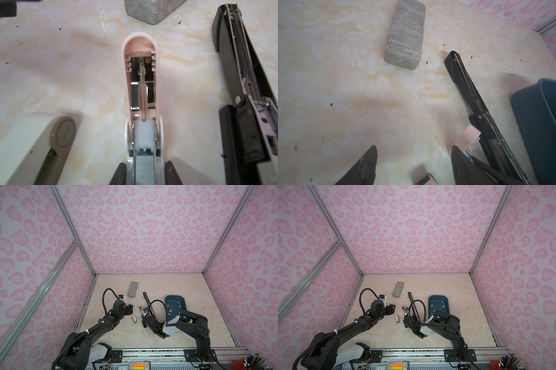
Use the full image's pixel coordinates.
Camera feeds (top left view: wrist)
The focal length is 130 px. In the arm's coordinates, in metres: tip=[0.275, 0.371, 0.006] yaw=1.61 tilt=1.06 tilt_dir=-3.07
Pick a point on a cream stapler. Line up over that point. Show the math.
Cream stapler: at (19, 160)
Where the gripper would land: (142, 170)
Gap right in the picture ≈ -0.068 m
Gap up in the picture ≈ 0.003 m
Picture right, in the arm's axes = (cos(yaw), sin(yaw)) = (cos(1.61), sin(1.61)) = (-0.039, 0.999)
Picture up, in the arm's axes = (-sin(yaw), cos(yaw)) = (-0.999, -0.039)
Move = gap right · picture right + gap up · picture up = -0.068 · (-0.039, 0.999) + 0.003 · (-0.999, -0.039) = (0.000, -0.068) m
New position = tip + move = (0.275, 0.371) + (0.000, -0.068) = (0.275, 0.303) m
Length of the move = √(0.000² + (-0.068)²) = 0.068 m
Lined up before the move (within 0.02 m)? 0.068 ≥ 0.02, so no
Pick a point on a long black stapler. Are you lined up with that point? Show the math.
Long black stapler: at (252, 99)
Where the gripper would land: (142, 170)
Gap right in the picture ≈ 0.082 m
Gap up in the picture ≈ 0.039 m
Picture right, in the arm's axes = (cos(yaw), sin(yaw)) = (cos(1.61), sin(1.61)) = (-0.039, 0.999)
Picture up, in the arm's axes = (-sin(yaw), cos(yaw)) = (-0.999, -0.039)
Move = gap right · picture right + gap up · picture up = 0.082 · (-0.039, 0.999) + 0.039 · (-0.999, -0.039) = (-0.042, 0.080) m
New position = tip + move = (0.275, 0.371) + (-0.042, 0.080) = (0.233, 0.451) m
Length of the move = √((-0.042)² + 0.080²) = 0.090 m
Lined up (within 0.02 m)? 0.090 ≥ 0.02, so no
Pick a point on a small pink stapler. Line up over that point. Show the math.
Small pink stapler: at (141, 75)
Where the gripper would land: (142, 170)
Gap right in the picture ≈ 0.003 m
Gap up in the picture ≈ 0.045 m
Picture right, in the arm's axes = (cos(yaw), sin(yaw)) = (cos(1.61), sin(1.61)) = (-0.039, 0.999)
Picture up, in the arm's axes = (-sin(yaw), cos(yaw)) = (-0.999, -0.039)
Move = gap right · picture right + gap up · picture up = 0.003 · (-0.039, 0.999) + 0.045 · (-0.999, -0.039) = (-0.045, 0.001) m
New position = tip + move = (0.275, 0.371) + (-0.045, 0.001) = (0.230, 0.372) m
Length of the move = √((-0.045)² + 0.001²) = 0.045 m
Lined up before the move (within 0.02 m)? 0.045 ≥ 0.02, so no
